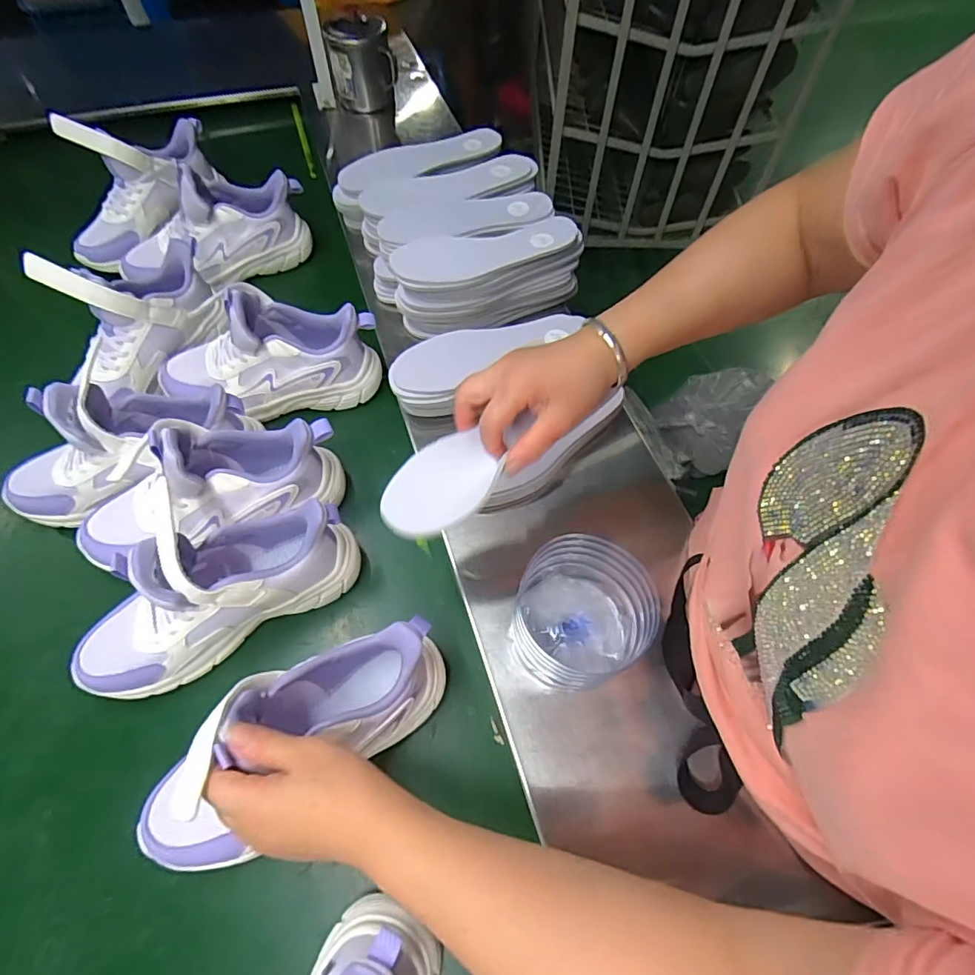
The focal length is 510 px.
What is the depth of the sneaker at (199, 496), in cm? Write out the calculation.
Opposite edges: (76, 542), (337, 457)
Real size across the view ≈ 25.2 cm
Apparent size = sqrt((337 - 76)^2 + (542 - 457)^2) = 274 px
Distance from the camera = focal length * real size / apparent size = 510 * 25.2 / 274 = 46.9 cm
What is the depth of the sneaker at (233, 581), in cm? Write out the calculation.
Opposite edges: (70, 663), (337, 510)
Real size across the view ≈ 25.4 cm
Apparent size = sqrt((337 - 70)^2 + (663 - 510)^2) = 308 px
Distance from the camera = focal length * real size / apparent size = 510 * 25.4 / 308 = 42.1 cm
